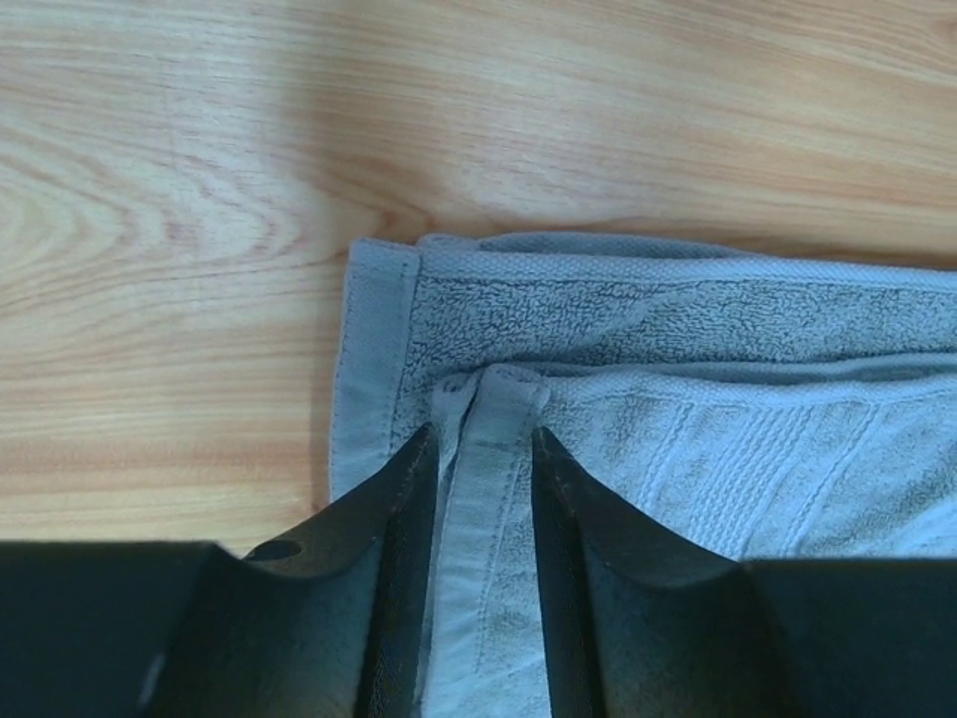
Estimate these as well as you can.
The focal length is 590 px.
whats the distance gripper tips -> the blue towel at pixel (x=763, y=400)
3.3 inches
